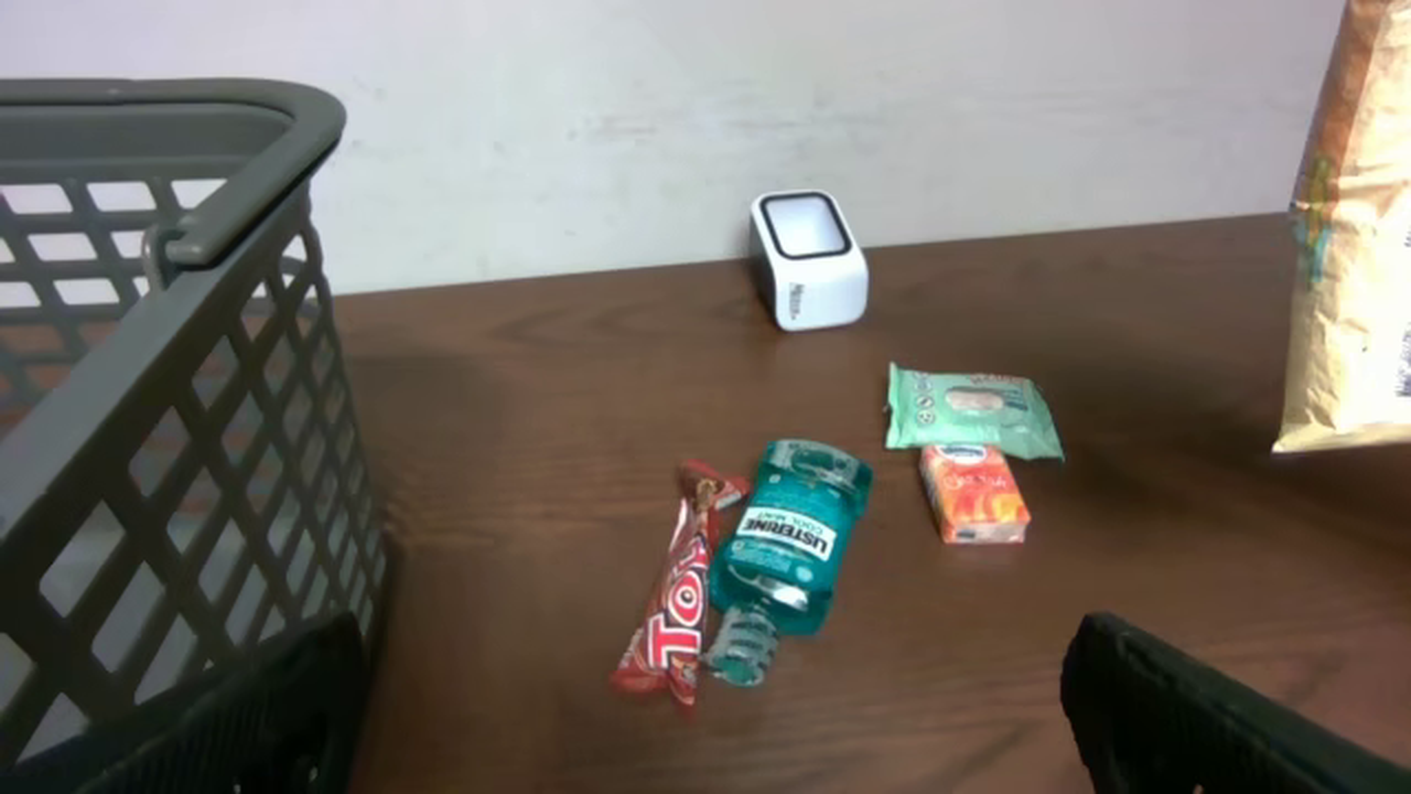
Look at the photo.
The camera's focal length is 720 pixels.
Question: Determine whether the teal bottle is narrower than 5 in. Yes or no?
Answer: Yes

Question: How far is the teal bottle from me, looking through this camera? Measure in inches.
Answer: 15.9

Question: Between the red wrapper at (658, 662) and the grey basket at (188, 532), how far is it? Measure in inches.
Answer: 9.0

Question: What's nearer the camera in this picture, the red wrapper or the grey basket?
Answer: grey basket

